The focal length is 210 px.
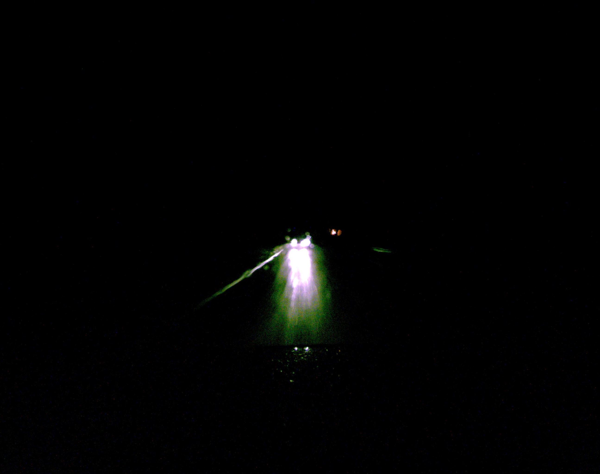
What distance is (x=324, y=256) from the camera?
683 inches

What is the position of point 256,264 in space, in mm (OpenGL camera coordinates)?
(-2563, -1415, -12039)

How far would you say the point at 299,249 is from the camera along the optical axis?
28110mm

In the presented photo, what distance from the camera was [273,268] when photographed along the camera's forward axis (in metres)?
11.6

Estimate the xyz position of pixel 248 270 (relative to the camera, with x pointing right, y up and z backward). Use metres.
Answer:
(-2.51, -1.48, -10.07)

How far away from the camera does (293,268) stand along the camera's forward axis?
442 inches

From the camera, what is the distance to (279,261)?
583 inches

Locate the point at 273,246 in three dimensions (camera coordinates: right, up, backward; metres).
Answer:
(-3.97, -0.99, -29.89)

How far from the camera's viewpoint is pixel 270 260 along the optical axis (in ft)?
51.2

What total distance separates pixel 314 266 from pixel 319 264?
1.22 meters

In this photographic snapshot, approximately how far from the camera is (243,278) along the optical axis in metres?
8.62

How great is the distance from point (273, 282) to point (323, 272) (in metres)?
2.93

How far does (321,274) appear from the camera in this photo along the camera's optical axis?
31.3 ft

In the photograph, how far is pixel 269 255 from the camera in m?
16.7
